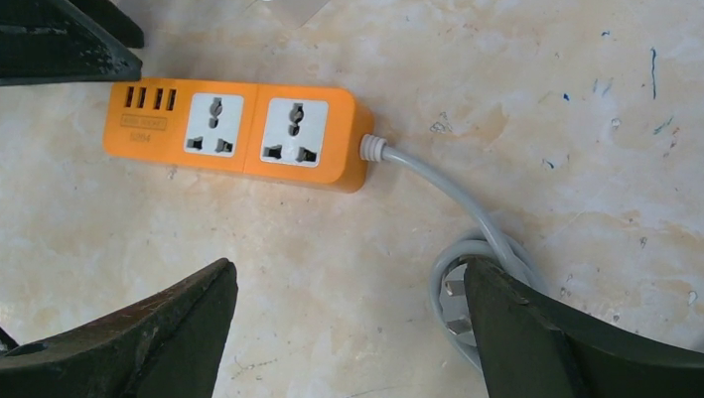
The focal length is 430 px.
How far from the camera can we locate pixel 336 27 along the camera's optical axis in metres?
0.253

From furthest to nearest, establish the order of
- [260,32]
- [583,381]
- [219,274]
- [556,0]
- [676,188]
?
[260,32], [556,0], [676,188], [219,274], [583,381]

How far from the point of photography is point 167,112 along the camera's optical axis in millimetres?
248

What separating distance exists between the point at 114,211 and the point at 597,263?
0.292 metres

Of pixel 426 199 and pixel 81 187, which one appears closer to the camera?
pixel 426 199

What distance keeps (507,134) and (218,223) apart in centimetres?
17.4

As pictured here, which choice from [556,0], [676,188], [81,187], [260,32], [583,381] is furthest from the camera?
[81,187]

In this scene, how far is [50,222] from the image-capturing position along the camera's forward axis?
1.019ft

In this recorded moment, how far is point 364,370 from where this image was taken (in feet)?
0.738

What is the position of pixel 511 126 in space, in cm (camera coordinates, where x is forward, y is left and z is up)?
(21.5, -8.1, 3.7)

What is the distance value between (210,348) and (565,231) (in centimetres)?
16.5

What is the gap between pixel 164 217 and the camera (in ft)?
0.913

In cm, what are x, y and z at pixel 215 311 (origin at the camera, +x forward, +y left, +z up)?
(12.8, 4.0, -3.3)

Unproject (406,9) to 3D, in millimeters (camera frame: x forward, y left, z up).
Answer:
(240, -31, 106)

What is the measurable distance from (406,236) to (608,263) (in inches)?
3.78

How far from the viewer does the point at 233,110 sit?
233mm

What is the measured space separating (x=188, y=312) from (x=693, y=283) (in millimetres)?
205

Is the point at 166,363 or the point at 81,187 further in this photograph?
the point at 81,187

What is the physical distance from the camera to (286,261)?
0.810ft

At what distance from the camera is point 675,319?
0.182 meters

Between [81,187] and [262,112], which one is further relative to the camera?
[81,187]

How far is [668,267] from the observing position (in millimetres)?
185

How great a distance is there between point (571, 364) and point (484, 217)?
122 mm
